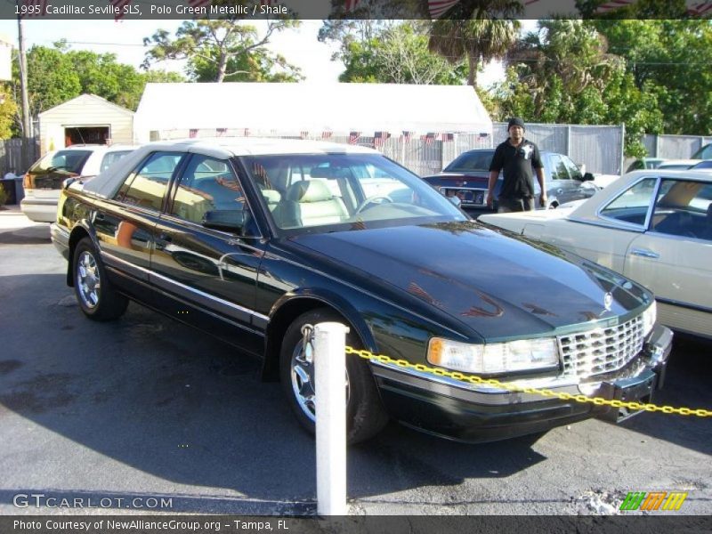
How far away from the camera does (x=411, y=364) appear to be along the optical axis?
324 cm

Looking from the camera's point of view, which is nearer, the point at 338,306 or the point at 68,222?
the point at 338,306

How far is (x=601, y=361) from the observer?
3.42m

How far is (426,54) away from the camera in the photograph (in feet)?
109

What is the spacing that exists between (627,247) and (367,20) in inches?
1390

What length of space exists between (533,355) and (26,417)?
3.00 m

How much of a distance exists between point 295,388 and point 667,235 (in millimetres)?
2951

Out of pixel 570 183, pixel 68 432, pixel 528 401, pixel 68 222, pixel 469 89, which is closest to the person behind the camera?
pixel 528 401

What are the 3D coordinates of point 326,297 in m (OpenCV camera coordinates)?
(-0.15, 0.16, 3.59)

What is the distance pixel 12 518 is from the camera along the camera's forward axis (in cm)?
307

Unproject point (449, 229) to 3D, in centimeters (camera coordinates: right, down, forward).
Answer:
(60, -24, 448)

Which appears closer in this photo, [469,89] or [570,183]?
[570,183]

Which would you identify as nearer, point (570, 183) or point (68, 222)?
point (68, 222)

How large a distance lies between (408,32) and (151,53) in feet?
42.0

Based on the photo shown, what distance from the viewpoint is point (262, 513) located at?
124 inches

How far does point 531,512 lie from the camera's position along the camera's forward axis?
3.20 metres

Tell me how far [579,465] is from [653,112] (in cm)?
2702

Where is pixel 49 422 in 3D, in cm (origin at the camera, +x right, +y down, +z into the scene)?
(-181, 92, 413)

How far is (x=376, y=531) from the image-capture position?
3016mm

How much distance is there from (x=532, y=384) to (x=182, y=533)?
1.67 metres

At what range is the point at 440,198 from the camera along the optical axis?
16.8 ft

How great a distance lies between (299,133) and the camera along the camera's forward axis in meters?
18.9

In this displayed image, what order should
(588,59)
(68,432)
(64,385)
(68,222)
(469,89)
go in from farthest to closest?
(588,59) > (469,89) > (68,222) > (64,385) > (68,432)
